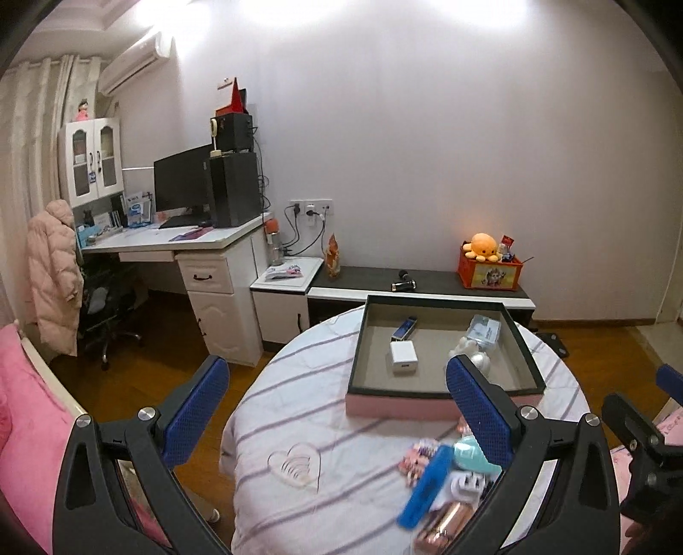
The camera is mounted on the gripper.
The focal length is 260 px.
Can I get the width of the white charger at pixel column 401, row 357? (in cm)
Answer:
4.8 cm
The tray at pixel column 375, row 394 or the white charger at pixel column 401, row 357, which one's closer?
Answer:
The tray
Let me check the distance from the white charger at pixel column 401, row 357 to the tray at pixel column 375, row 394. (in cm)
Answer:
10.7 cm
